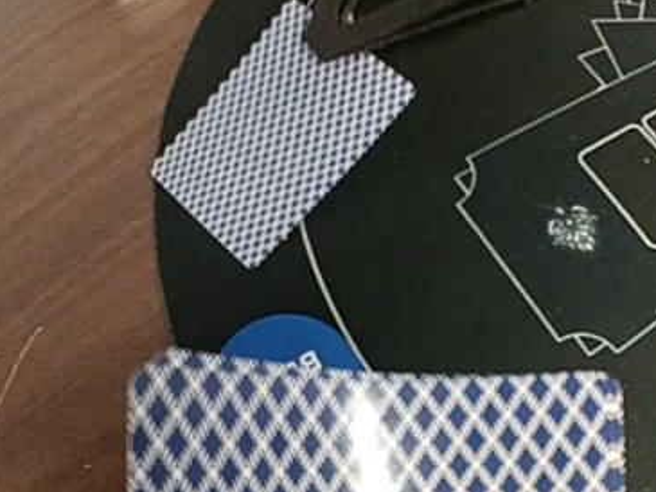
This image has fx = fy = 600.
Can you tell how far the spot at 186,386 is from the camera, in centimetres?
Around 6.3 centimetres.

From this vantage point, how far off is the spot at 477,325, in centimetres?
Around 18.5 centimetres.

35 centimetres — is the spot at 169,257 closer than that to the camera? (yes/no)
Yes.

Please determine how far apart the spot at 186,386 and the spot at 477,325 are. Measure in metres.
Around 0.137 metres.

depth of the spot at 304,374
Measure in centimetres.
Around 6.6 centimetres.

